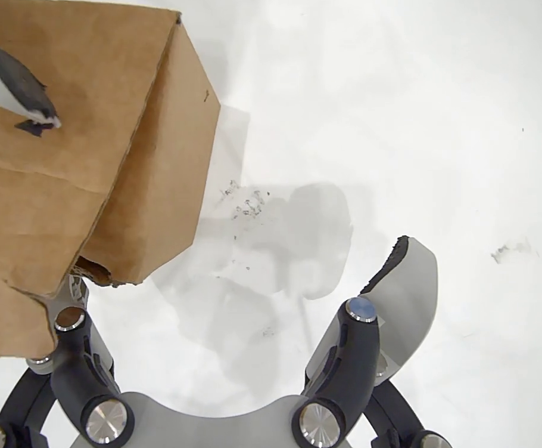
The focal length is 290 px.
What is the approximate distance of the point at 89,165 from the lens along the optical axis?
0.062 meters

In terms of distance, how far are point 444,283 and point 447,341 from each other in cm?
3.4

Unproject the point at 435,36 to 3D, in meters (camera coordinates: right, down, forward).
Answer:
(0.081, -0.093, 0.151)

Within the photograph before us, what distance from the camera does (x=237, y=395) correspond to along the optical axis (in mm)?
170

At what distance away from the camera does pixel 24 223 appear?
0.054 meters

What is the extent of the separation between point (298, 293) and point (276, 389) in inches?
2.42

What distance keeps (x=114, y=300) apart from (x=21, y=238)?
128mm

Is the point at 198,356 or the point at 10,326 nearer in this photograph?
the point at 10,326

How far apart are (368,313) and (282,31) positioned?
5.63 inches

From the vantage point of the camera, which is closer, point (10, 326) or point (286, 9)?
point (10, 326)

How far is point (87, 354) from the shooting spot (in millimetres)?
64

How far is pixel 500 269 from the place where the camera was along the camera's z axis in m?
0.165

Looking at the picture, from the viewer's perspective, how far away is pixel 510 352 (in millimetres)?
170

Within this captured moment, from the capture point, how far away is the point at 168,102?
0.078 meters

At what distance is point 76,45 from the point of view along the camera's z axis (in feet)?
0.227

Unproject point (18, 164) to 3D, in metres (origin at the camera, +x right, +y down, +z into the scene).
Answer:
(-0.061, -0.014, 0.059)

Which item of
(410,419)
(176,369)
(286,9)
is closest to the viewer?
(410,419)

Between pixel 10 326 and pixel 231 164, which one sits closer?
pixel 10 326

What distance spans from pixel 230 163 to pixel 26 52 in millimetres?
99

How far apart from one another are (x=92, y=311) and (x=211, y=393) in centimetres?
9.1

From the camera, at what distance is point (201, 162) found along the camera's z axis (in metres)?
0.132

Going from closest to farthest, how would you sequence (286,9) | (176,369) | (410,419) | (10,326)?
(10,326)
(410,419)
(286,9)
(176,369)

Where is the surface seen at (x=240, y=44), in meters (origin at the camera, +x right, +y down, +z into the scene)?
(-0.018, -0.094, 0.149)
